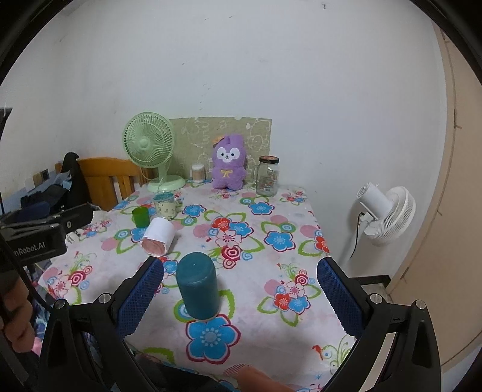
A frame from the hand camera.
I'm wondering whether the purple plush located at (230, 151) is less wide than 8 cm.
no
Depth to the green fan located at (148, 138), please. (in cm)
57.1 cm
Please report the distance between the lens and the purple plush located at (230, 151). (in cm)
71.3 cm
